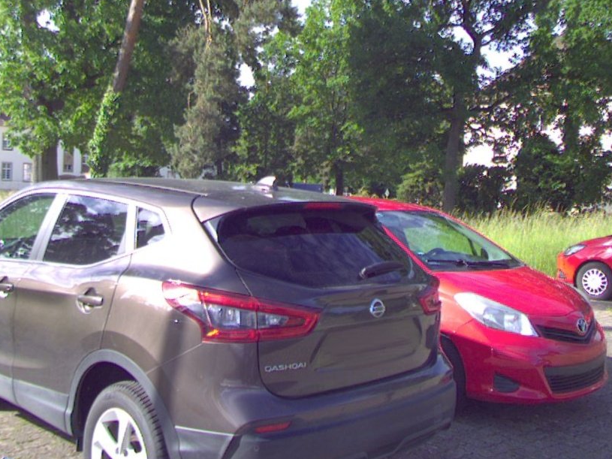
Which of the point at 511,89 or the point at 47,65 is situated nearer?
the point at 47,65

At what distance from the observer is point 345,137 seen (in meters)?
63.2

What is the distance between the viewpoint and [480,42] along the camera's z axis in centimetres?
3609

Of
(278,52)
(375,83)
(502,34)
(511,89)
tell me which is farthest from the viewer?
(278,52)

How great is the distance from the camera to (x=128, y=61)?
27797 millimetres

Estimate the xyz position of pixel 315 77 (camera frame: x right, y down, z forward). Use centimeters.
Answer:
(59, -1065, 5427)

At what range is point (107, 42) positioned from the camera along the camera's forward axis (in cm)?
3131

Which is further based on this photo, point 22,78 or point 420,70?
point 420,70

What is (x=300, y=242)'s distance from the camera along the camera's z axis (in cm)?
426

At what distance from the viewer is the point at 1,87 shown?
2926cm

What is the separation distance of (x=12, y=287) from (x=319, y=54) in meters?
56.5

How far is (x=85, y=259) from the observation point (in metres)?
3.99

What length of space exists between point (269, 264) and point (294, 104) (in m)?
63.7

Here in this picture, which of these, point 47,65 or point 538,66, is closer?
point 47,65

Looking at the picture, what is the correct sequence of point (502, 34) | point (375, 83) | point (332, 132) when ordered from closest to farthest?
point (375, 83)
point (502, 34)
point (332, 132)

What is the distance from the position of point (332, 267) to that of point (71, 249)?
5.18 feet

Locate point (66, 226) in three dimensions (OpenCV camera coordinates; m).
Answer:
(-1.35, -0.01, 4.07)

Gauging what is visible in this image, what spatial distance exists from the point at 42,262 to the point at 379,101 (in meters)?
32.2

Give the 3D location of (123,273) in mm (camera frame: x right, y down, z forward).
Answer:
(-836, 192, 3357)

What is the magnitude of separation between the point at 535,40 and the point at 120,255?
40224mm

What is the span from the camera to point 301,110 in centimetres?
5316

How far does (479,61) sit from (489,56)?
344cm

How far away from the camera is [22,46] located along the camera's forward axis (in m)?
28.7
